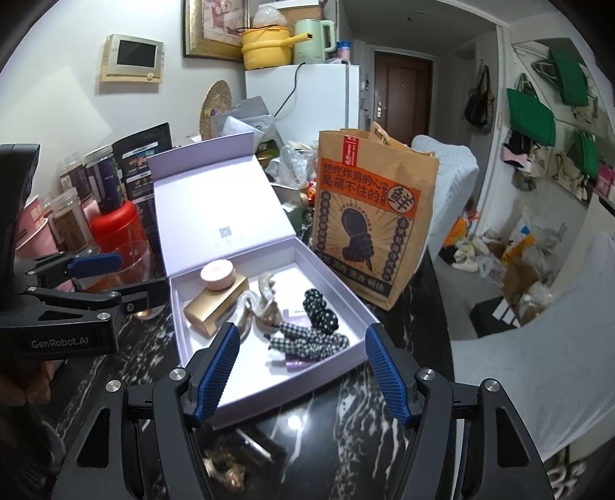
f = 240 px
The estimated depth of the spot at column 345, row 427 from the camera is 20 cm.
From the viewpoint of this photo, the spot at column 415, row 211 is 25 cm away.
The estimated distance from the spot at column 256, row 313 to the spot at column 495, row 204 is 203 cm.
